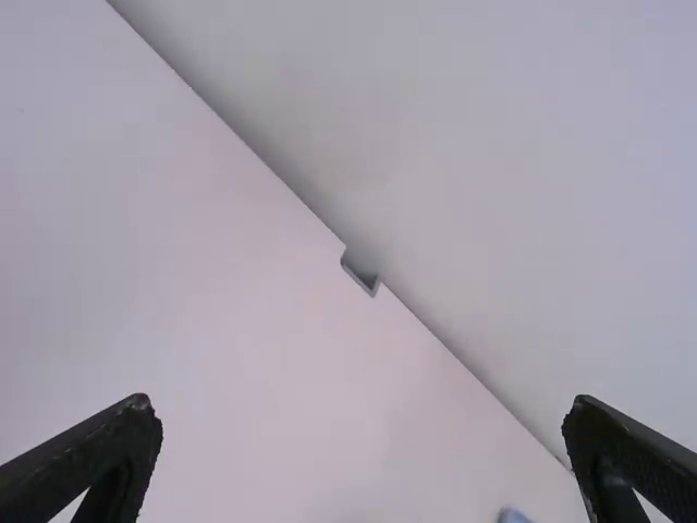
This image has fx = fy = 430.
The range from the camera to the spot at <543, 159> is 395 mm.
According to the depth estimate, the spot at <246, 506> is 338 mm from the camera.
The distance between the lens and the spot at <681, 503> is 62 mm.
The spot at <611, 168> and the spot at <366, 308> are 291 mm apart.
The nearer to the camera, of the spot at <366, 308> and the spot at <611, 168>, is the spot at <611, 168>.
